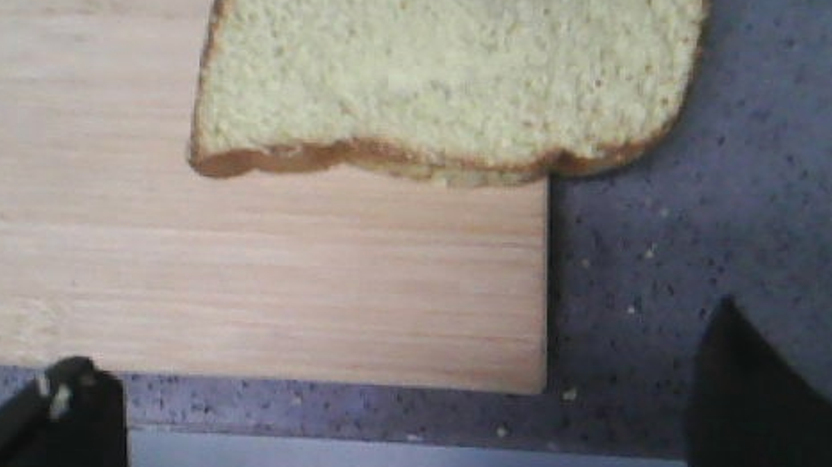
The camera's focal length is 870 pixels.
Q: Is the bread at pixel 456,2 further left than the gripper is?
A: nope
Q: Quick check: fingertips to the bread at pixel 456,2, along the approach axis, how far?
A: approximately 154 millimeters
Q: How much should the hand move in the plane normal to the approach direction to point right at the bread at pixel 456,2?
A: 17 millimeters right and 29 millimeters up
